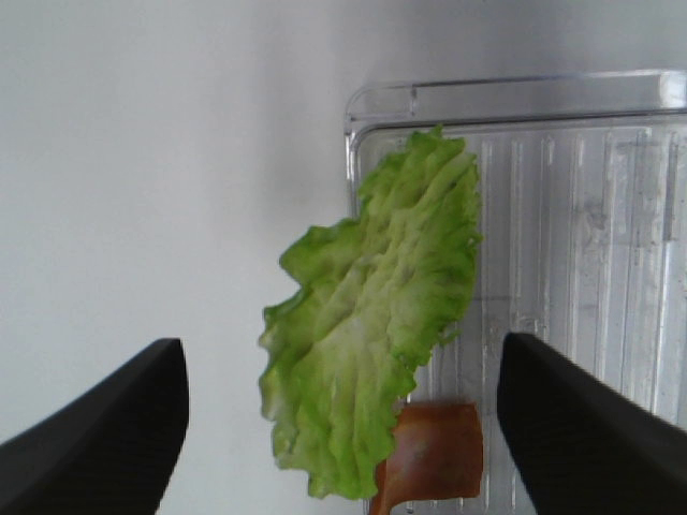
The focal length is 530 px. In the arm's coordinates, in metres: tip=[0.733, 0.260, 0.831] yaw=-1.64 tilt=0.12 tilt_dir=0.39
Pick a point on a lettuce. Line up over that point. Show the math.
Lettuce: pixel (384, 278)
Spot straight below the gripper: (344, 327)
Error right in the picture ≈ 0.012 m
Error up in the picture ≈ 0.007 m
Picture right, in the arm's axes = (cos(yaw), sin(yaw)) = (cos(-1.64), sin(-1.64)) = (-0.069, -0.998)
Picture up, in the arm's axes = (-sin(yaw), cos(yaw)) = (0.998, -0.069)
Move = error right × picture right + error up × picture up = 0.012 × (-0.069, -0.998) + 0.007 × (0.998, -0.069) = (0.006, -0.012) m
Target = tip + move = (0.733, 0.260) + (0.006, -0.012) = (0.739, 0.248) m
Length of the move = √(0.006² + (-0.012)²) = 0.013 m
Lined up to begin with (within 0.02 m)? 0.013 < 0.02, so yes
